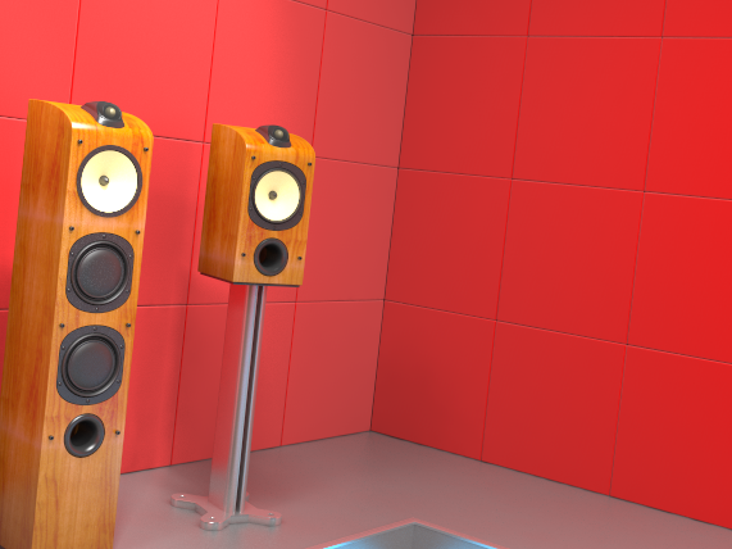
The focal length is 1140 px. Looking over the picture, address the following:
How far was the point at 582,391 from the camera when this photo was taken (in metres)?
3.79

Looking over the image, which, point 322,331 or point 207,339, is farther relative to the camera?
point 322,331

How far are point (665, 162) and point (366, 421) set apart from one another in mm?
1500

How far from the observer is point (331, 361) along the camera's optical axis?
4.10 metres

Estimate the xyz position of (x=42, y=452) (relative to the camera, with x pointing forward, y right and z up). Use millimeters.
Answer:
(2542, -710, -390)

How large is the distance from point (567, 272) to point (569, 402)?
43cm

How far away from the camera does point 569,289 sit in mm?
3813

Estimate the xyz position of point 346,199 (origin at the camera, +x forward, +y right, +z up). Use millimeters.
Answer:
(4046, -68, 268)

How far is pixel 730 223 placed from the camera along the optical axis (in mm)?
3470

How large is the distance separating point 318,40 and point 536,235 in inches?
39.2

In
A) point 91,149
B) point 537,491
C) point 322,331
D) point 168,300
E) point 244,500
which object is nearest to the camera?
point 91,149

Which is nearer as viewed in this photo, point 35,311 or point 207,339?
point 35,311

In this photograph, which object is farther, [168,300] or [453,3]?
[453,3]

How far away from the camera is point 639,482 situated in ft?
12.0

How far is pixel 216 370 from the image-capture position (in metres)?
3.65

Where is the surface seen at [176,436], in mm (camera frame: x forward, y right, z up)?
(3555, -585, -500)

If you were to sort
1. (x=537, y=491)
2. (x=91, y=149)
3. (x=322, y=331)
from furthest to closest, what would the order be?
(x=322, y=331) → (x=537, y=491) → (x=91, y=149)

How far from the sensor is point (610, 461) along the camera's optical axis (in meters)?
3.72

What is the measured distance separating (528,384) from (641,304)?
50 centimetres

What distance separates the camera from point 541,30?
3.88 meters

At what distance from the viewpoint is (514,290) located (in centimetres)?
395

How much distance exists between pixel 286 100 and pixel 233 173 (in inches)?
33.3

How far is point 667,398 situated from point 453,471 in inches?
29.8
